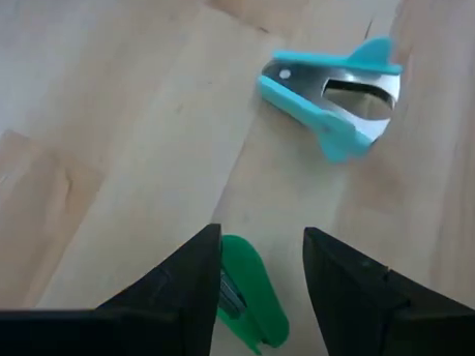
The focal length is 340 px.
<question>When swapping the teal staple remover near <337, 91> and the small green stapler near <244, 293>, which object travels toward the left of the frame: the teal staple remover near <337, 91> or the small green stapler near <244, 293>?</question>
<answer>The teal staple remover</answer>
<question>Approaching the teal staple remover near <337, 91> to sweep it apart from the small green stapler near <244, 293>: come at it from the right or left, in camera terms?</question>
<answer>Left</answer>
